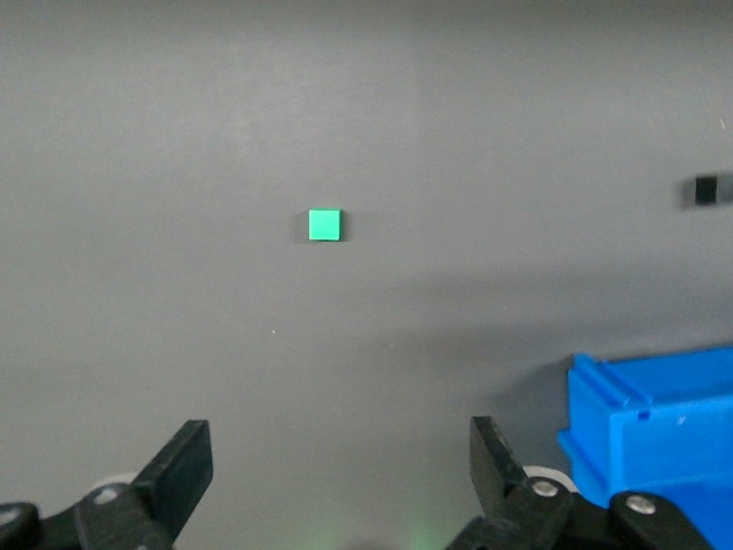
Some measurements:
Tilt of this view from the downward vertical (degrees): 13 deg
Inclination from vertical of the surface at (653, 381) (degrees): 4 deg
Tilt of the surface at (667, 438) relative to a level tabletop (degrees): 1 deg
